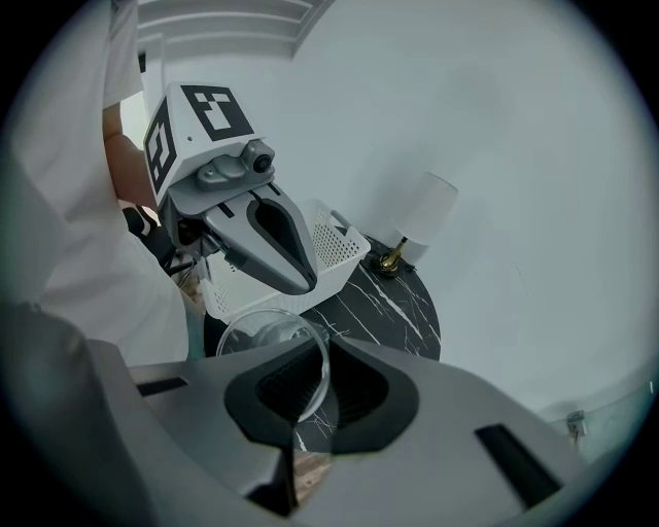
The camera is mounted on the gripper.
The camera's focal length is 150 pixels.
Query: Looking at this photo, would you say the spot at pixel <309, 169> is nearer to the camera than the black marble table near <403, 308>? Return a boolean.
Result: False
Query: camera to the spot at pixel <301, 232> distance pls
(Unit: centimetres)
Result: 14.9 centimetres.
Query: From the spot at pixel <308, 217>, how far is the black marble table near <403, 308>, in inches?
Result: 17.9 inches.
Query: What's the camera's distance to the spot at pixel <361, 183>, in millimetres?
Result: 703 millimetres.
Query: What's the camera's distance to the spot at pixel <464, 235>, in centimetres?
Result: 42.7 centimetres.
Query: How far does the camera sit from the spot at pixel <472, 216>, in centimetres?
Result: 39.1 centimetres.
